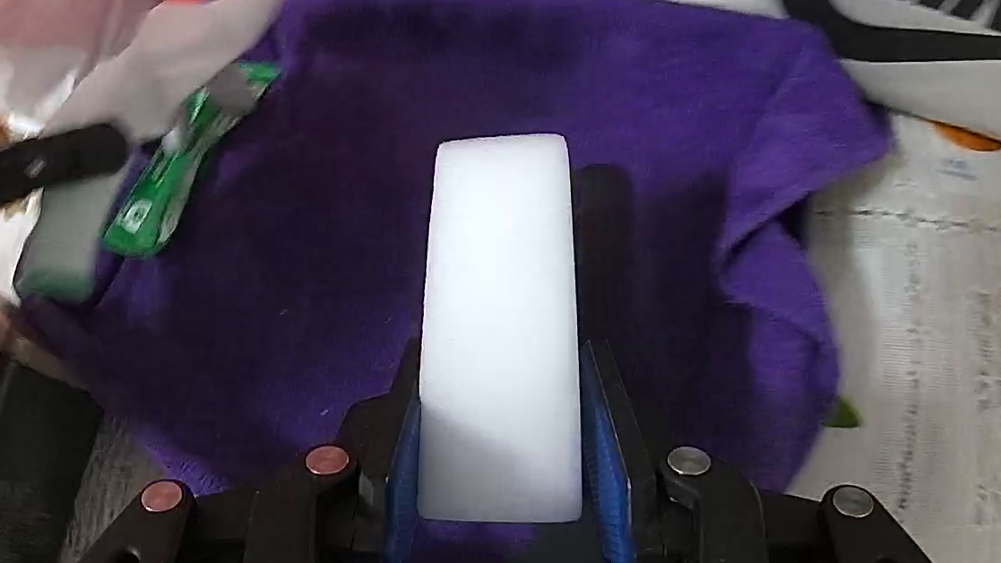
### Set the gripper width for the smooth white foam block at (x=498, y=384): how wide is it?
3.1 cm

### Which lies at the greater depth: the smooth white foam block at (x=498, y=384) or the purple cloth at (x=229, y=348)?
The purple cloth

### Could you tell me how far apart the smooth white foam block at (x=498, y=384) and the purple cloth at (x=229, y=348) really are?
13.6 cm

